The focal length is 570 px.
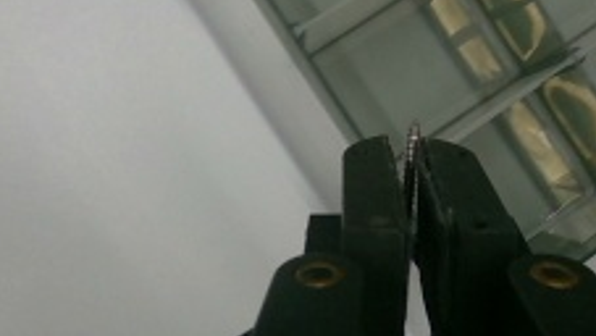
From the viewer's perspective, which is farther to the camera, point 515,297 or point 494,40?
point 494,40

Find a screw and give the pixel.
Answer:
(410, 148)

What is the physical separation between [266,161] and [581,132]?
0.106 m

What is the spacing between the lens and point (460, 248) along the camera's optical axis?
0.238ft

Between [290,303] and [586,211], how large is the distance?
0.148 metres

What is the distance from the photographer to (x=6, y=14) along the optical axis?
19.6 cm

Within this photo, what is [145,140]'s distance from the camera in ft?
0.641

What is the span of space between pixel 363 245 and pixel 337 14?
0.097 meters

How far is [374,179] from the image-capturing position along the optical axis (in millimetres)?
89

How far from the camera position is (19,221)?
0.644ft

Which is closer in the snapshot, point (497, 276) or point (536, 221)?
point (497, 276)

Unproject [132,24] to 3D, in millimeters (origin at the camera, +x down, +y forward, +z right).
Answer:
(-48, 195, -54)

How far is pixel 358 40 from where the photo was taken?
193mm

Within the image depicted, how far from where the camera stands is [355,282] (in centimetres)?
6.9

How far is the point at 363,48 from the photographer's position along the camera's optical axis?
19.3 cm

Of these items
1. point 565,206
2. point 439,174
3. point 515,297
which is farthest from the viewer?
point 565,206

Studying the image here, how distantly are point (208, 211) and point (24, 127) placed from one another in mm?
66

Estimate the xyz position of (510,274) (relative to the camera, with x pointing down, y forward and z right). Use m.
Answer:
(0.013, 0.069, 0.026)
